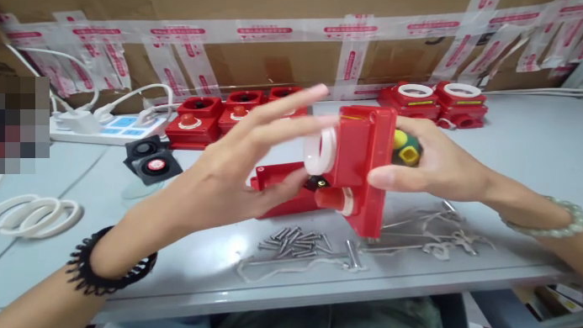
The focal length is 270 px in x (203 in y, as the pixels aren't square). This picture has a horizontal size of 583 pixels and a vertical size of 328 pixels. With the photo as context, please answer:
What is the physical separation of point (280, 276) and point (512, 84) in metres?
0.663

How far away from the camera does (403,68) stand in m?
0.452

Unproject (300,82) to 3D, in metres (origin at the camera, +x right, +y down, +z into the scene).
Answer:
(0.018, -0.201, 0.473)

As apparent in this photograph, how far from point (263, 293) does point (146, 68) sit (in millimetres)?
459

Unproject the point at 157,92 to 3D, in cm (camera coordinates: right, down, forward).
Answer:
(-25.8, -17.9, 48.7)

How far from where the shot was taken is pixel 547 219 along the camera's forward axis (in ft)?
0.651

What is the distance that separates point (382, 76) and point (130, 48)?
451mm

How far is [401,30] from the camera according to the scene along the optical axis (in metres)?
0.367

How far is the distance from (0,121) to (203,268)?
0.449 meters

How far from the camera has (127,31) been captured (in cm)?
36.9

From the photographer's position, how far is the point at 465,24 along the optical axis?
0.363 meters

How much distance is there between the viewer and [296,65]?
0.432 metres

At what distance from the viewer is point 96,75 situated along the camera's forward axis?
0.456 m

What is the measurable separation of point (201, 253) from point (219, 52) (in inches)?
14.54

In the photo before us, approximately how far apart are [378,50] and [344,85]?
0.108m

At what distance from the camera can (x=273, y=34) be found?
0.366 meters

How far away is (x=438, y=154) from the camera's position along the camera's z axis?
0.615ft

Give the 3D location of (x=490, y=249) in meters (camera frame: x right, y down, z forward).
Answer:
(0.189, 0.103, 0.278)

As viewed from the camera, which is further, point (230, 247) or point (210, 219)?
point (230, 247)
